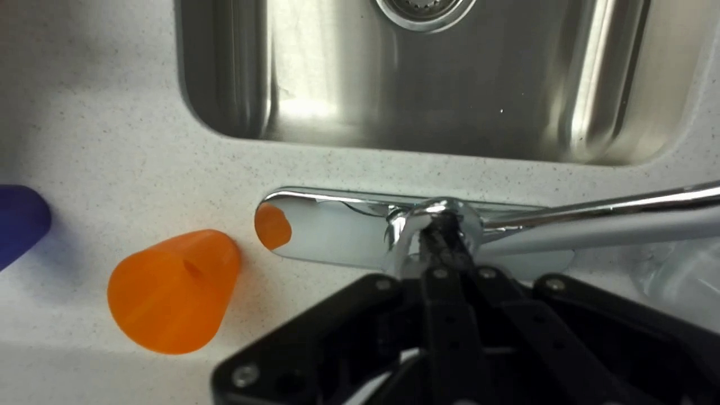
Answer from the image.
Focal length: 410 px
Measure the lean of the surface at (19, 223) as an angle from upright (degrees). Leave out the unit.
12

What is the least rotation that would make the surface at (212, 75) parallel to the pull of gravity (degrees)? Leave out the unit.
2

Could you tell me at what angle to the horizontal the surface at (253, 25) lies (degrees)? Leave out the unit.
47

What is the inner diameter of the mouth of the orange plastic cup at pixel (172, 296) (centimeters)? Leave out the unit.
7.0

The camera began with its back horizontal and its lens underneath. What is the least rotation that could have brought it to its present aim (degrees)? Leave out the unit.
16

